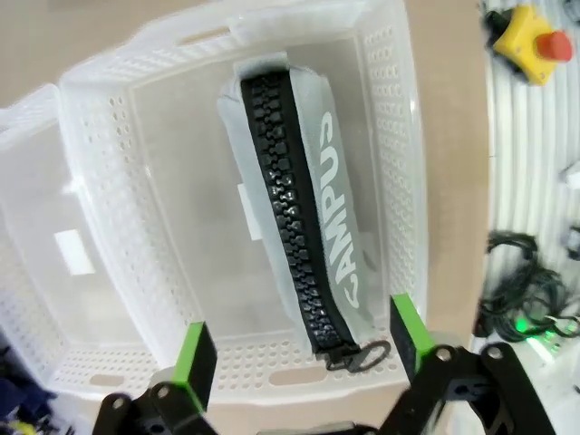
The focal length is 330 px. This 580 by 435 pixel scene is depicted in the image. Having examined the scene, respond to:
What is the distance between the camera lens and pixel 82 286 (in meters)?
0.306

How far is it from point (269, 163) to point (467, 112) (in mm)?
181

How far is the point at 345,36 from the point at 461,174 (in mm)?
148

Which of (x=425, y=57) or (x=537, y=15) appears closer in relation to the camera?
(x=425, y=57)

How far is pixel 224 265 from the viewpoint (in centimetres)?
29.0

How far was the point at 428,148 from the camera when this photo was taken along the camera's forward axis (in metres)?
0.246

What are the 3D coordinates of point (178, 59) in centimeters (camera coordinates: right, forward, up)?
(-7.8, 20.1, 11.4)

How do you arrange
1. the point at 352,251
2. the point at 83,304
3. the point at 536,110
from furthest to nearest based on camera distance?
the point at 536,110
the point at 83,304
the point at 352,251

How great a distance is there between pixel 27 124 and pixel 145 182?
0.418 feet

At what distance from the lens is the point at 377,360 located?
0.862 ft

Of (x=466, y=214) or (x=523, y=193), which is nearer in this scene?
(x=466, y=214)

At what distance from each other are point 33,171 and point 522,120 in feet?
1.923

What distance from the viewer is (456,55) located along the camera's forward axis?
0.704ft

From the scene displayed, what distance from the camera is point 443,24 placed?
0.674 feet

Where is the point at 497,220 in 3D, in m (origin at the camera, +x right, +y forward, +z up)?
(0.298, 0.409, 0.003)

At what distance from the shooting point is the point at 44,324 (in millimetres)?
312

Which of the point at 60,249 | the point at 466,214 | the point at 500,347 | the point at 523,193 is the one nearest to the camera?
the point at 500,347

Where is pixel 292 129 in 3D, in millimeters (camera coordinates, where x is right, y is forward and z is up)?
(1, 159, 46)

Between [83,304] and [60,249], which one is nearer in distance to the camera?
[60,249]

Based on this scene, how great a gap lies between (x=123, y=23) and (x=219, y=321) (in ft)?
0.949

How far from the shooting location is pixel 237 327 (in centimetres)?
31.7

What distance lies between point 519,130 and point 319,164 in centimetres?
36.4

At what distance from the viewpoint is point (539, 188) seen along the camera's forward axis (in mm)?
387
